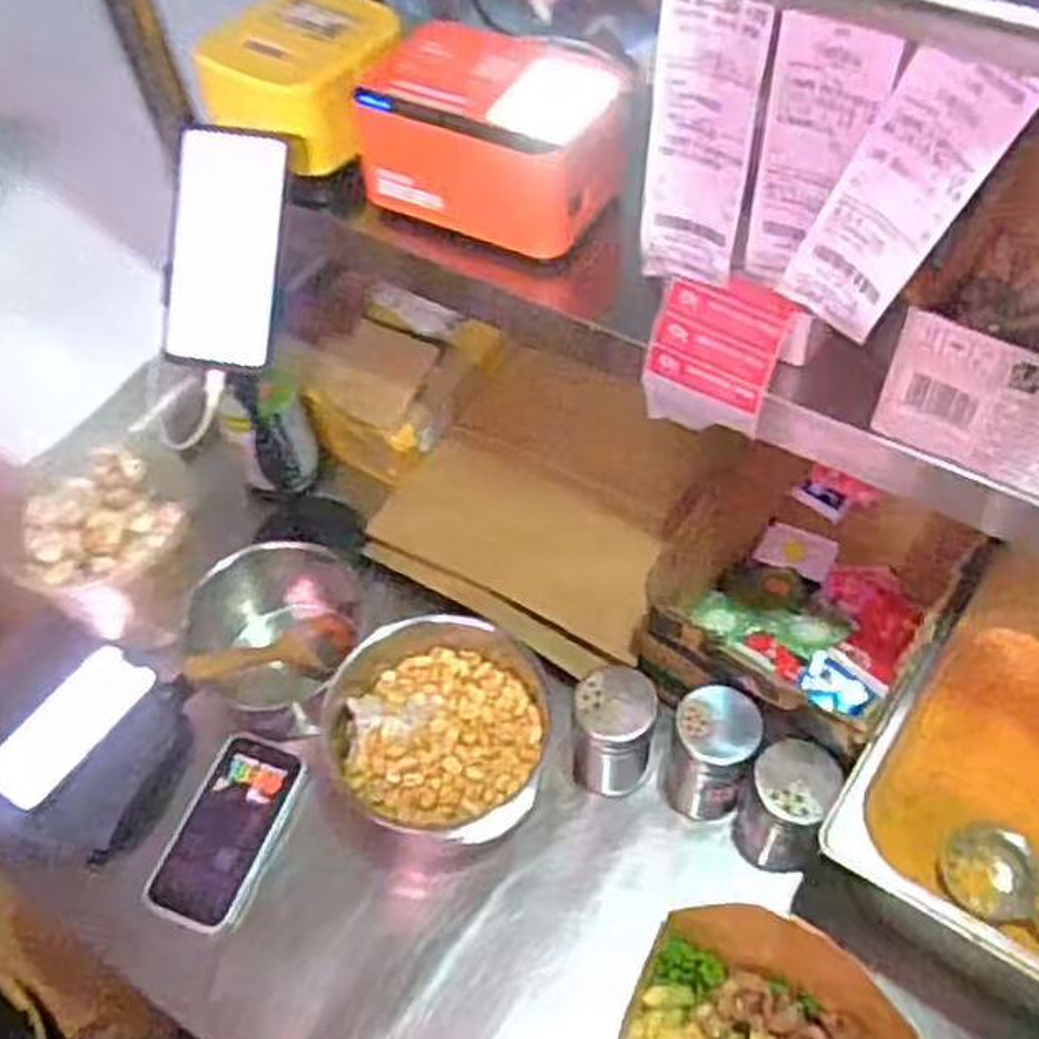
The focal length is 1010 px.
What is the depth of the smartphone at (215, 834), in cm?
81.4
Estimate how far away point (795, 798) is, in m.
0.729
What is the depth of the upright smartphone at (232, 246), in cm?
71.4
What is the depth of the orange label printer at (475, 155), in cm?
71.4
